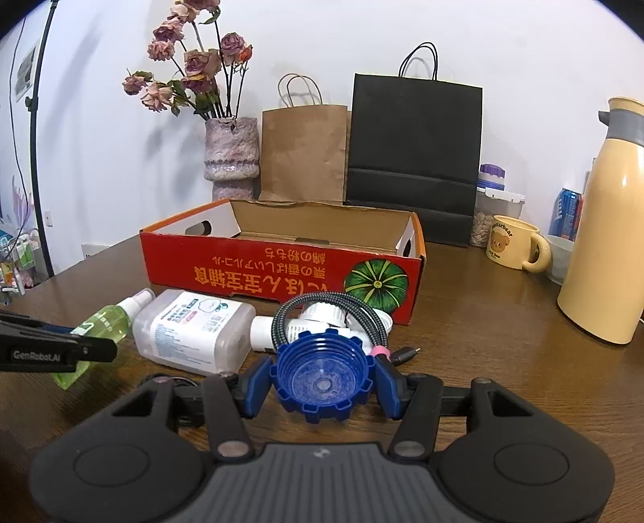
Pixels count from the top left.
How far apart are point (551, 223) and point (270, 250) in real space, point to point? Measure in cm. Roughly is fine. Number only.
67
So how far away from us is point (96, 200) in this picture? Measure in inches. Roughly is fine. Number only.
35
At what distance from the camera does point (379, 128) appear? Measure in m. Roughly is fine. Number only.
0.50
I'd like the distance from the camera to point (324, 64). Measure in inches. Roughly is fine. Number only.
21
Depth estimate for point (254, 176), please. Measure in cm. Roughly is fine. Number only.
64
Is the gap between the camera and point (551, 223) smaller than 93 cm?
yes
